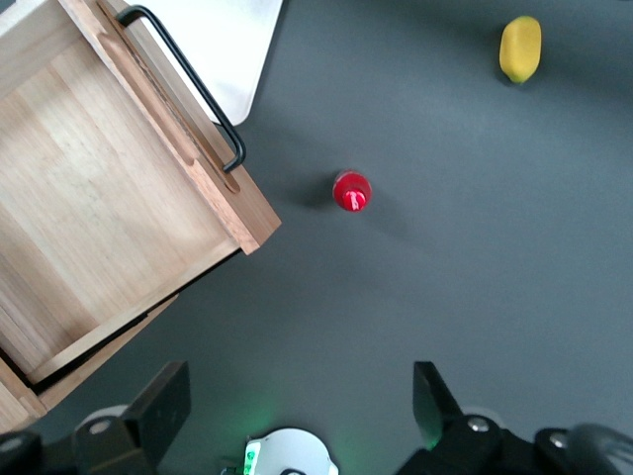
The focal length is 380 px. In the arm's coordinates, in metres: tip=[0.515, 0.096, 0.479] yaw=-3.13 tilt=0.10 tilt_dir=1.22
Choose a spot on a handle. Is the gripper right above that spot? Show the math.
Handle: pixel (129, 15)
Going straight down, the gripper lands at: (327, 202)
Gap right in the image: about -0.166 m
Gap up in the image: about 0.209 m
Image right, in the arm's axes = (cos(yaw), sin(yaw)) = (cos(-3.13), sin(-3.13)) = (-1.000, -0.012)
Image up, in the arm's axes = (-sin(yaw), cos(yaw)) = (0.012, -1.000)
Move = gap right * image right + gap up * image up = -0.166 * (-1.000, -0.012) + 0.209 * (0.012, -1.000) = (0.169, -0.207) m
Target = tip + move = (0.515, 0.096) + (0.169, -0.207) = (0.684, -0.111) m
Length of the move = sqrt(0.169^2 + (-0.207)^2) = 0.267 m
Lined up (within 0.02 m)? 0.267 >= 0.02, so no
